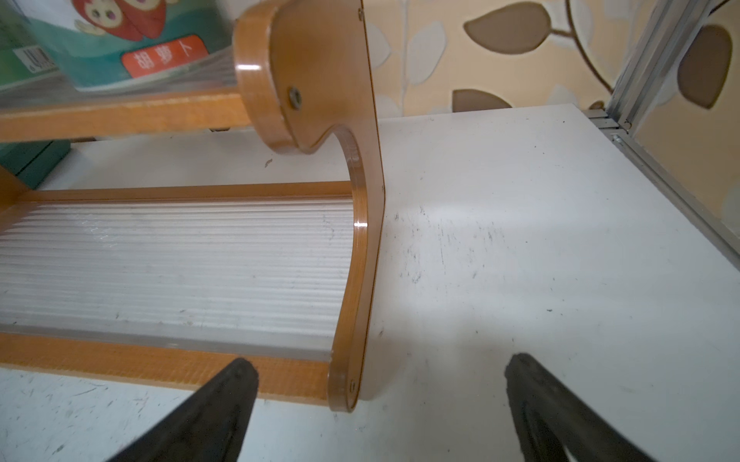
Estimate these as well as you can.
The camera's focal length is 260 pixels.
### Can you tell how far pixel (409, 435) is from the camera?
Around 15 cm.

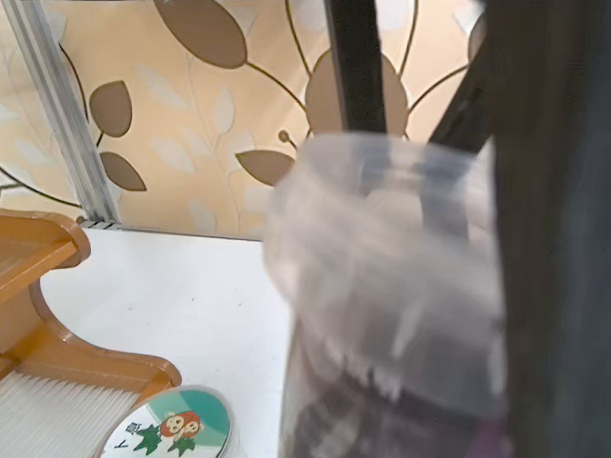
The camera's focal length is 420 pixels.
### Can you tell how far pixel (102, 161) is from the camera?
Around 81 cm.

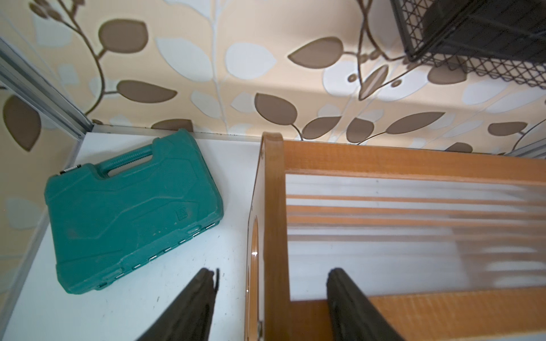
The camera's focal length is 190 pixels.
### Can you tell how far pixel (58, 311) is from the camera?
Around 29 cm.

